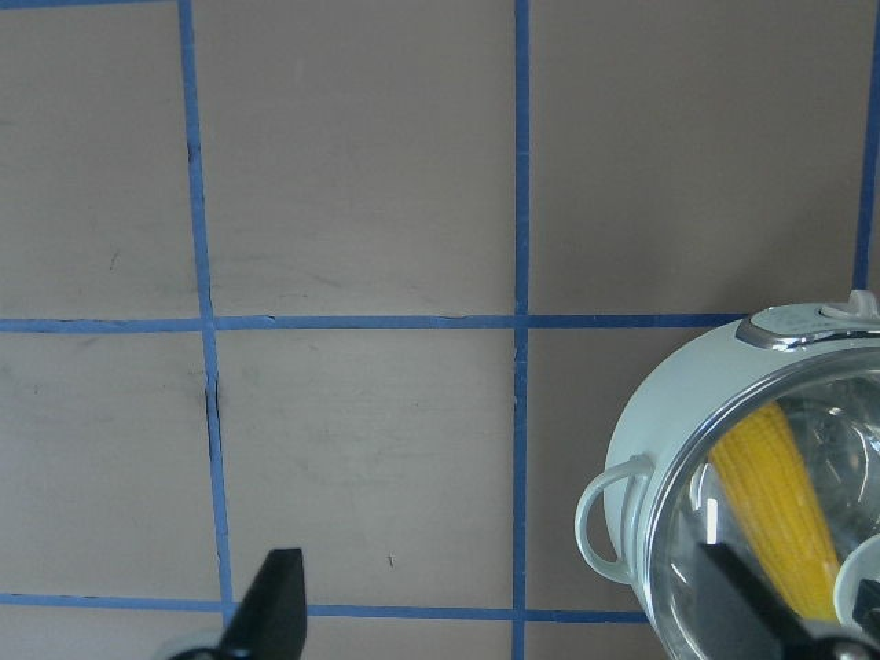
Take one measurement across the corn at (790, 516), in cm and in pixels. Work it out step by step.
Actual size ≈ 4.7 cm
Edge pixels: (745, 536), (819, 505)
Size in pixels = √((819 - 745)² + (536 - 505)²) = 80 px
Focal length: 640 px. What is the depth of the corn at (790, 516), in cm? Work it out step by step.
Depth = focal length × actual size / size in pixels = 640 × 4.7 / 80 = 37.6 cm
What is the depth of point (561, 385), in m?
0.47
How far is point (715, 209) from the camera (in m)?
0.45
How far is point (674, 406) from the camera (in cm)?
37.4
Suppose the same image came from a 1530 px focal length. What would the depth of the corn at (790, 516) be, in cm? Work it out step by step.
Depth = focal length × actual size / size in pixels = 1530 × 4.7 / 80 = 89.9 cm
